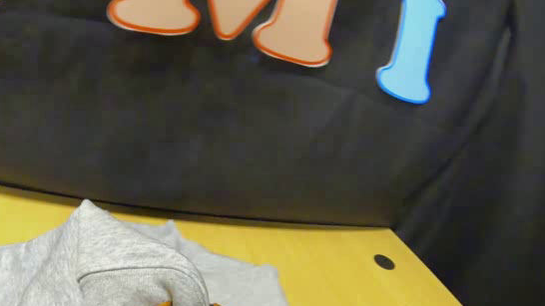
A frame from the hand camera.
<question>Which is the more distant of the spot at (220, 214) and the spot at (11, 128)?
A: the spot at (11, 128)
B: the spot at (220, 214)</question>
<answer>B</answer>
<question>What is the distance between the camera and the spot at (396, 148)?
A: 0.289m
B: 0.417m
C: 0.602m
D: 0.868m</question>
<answer>C</answer>
<question>Would you say the spot at (363, 17) or the spot at (325, 194) is farther from the camera?
A: the spot at (363, 17)
B: the spot at (325, 194)</question>
<answer>B</answer>
<question>distance from camera to the spot at (145, 202)?
A: 0.461m
B: 0.172m
C: 0.756m
D: 0.282m</question>
<answer>A</answer>
<question>What's the length of the vector from the spot at (311, 89) to the spot at (11, 128)?
A: 1.898m
B: 0.443m
C: 0.214m
D: 0.917m</question>
<answer>B</answer>
<question>what is distance of the spot at (311, 89) to the camera
A: 0.263m
B: 0.472m</question>
<answer>B</answer>
